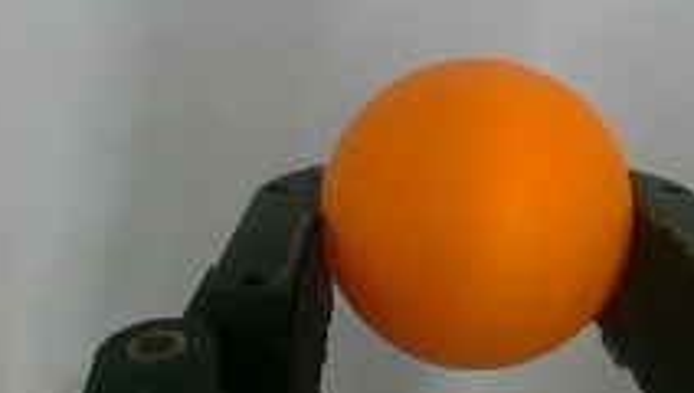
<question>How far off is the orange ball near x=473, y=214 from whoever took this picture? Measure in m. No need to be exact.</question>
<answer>0.07</answer>
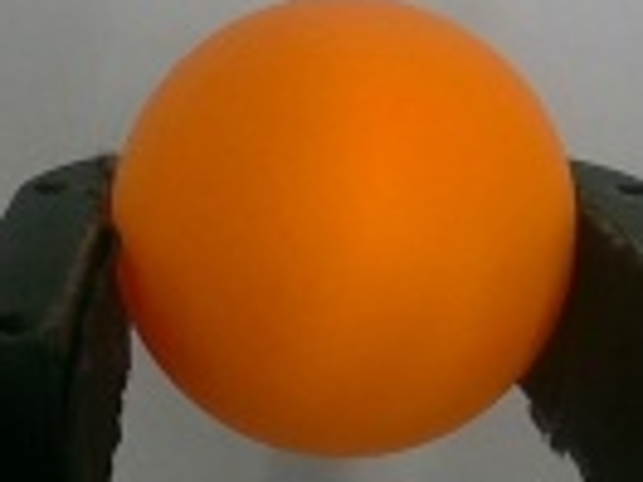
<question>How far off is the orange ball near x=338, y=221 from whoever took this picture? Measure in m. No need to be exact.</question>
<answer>0.07</answer>
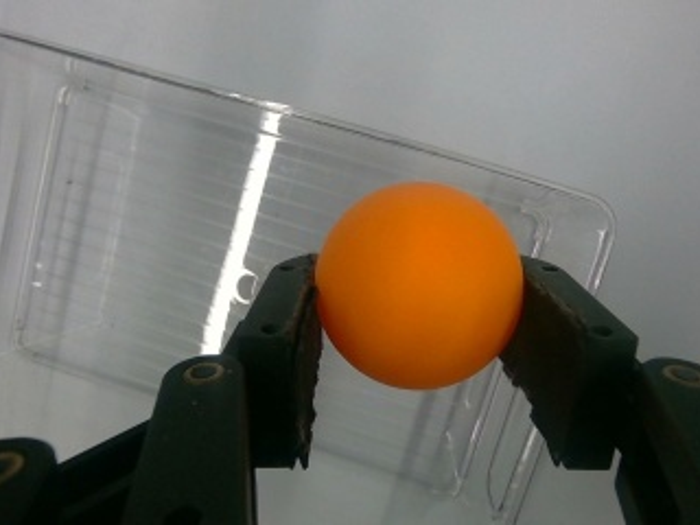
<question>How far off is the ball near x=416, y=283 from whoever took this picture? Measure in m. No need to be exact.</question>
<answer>0.07</answer>
